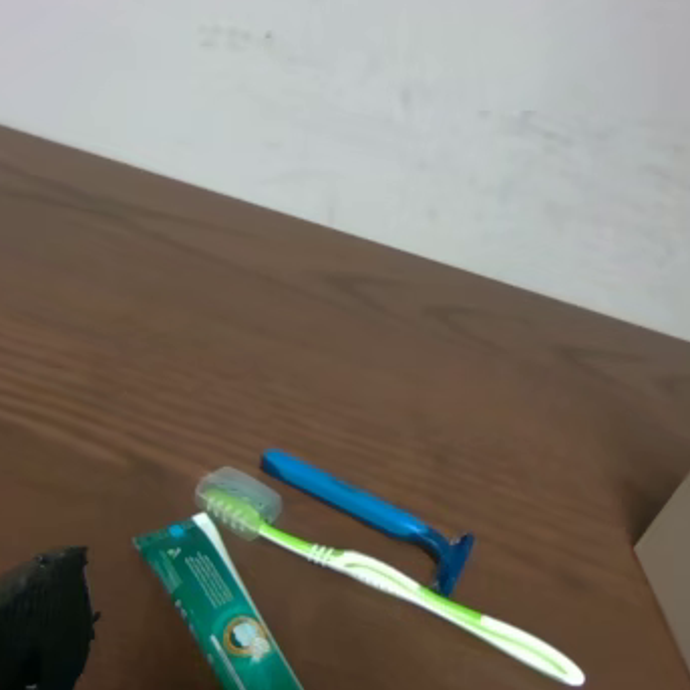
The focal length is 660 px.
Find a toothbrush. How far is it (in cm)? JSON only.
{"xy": [234, 513], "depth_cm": 29.4}
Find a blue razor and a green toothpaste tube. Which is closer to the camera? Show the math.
Blue razor: at (292, 471), depth ≈ 32.8 cm
Green toothpaste tube: at (186, 554), depth ≈ 27.1 cm
Depths: 27.1 < 32.8
Closer to the camera: green toothpaste tube
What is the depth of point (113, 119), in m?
0.582
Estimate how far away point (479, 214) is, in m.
0.597
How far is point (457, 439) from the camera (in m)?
0.406
